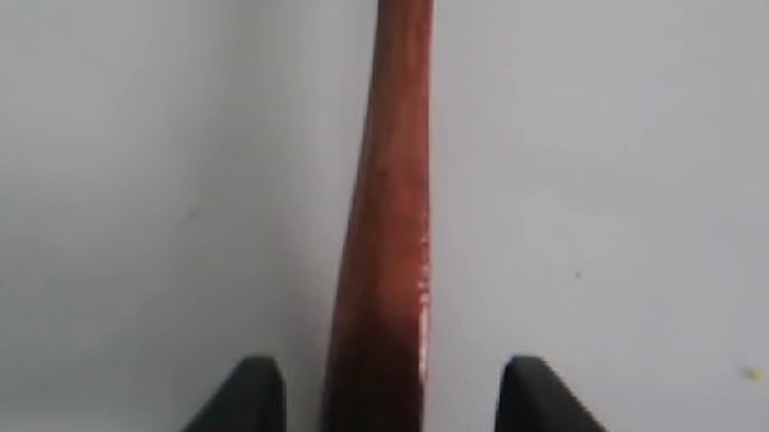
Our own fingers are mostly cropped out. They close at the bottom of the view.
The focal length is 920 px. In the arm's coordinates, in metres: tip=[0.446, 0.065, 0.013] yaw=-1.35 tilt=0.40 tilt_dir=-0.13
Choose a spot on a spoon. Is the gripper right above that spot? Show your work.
Spoon: at (373, 403)
Going straight down, the gripper lands at: (385, 405)
Error right in the image: about -0.001 m
Error up in the image: about 0.000 m
Image right, in the arm's axes = (cos(yaw), sin(yaw)) = (cos(-1.35), sin(-1.35)) = (0.219, -0.976)
Image up, in the arm's axes = (-sin(yaw), cos(yaw)) = (0.976, 0.219)
Move = error right * image right + error up * image up = -0.001 * (0.219, -0.976) + 0.000 * (0.976, 0.219) = (0.000, 0.001) m
New position = tip + move = (0.446, 0.065) + (0.000, 0.001) = (0.446, 0.066) m
Distance to move = sqrt(0.000^2 + 0.001^2) = 0.001 m
Lined up (within 0.02 m)? 0.001 < 0.02, so yes
